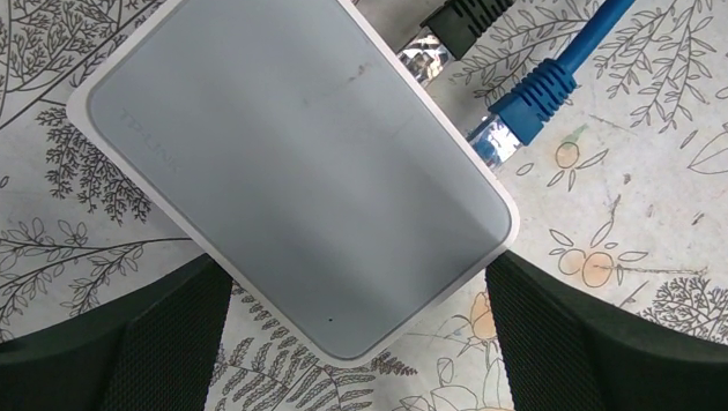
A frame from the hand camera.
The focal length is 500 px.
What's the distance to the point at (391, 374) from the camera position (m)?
About 0.169 metres.
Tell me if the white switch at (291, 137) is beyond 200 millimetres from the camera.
No.
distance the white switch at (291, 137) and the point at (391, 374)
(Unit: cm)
About 9.1 centimetres.
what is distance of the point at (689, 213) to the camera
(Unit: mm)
About 167 millimetres.
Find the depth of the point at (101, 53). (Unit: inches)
About 5.4 inches.
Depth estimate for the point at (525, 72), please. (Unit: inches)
About 5.9 inches.
